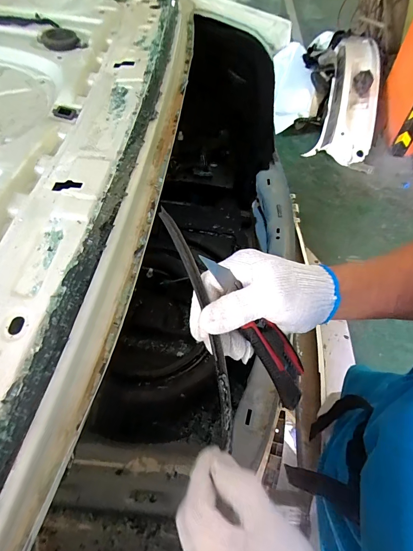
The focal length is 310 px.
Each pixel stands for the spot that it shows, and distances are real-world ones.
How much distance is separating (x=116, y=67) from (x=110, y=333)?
454 mm

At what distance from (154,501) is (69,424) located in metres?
0.540

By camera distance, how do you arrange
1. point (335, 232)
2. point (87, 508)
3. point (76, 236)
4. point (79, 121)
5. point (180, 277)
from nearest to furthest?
point (76, 236) → point (79, 121) → point (87, 508) → point (180, 277) → point (335, 232)

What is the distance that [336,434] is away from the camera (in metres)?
0.448

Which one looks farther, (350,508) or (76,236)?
(350,508)

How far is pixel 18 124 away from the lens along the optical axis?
1.382ft

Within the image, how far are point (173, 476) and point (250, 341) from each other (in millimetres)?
583

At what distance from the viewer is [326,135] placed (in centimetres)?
244.4

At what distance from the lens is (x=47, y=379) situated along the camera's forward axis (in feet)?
0.792

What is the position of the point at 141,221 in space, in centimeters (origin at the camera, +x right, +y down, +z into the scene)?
(-8.0, -6.6, 37.5)

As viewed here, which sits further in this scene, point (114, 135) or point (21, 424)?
point (114, 135)

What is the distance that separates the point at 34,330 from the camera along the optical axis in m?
0.271

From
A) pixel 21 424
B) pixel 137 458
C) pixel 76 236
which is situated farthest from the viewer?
pixel 137 458

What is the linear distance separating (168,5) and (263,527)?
2.689 feet

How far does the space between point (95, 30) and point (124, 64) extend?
11.0 cm

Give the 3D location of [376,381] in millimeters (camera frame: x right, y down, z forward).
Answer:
(268, 167, 494)

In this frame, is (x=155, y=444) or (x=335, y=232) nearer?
(x=155, y=444)

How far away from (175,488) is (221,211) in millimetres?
818

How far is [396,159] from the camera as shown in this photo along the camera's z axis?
2353mm

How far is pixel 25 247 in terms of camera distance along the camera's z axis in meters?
0.316

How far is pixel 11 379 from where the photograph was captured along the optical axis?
249 millimetres

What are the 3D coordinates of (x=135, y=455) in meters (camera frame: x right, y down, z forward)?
(-0.169, 0.426, 0.741)

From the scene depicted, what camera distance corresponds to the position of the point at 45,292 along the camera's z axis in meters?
0.290
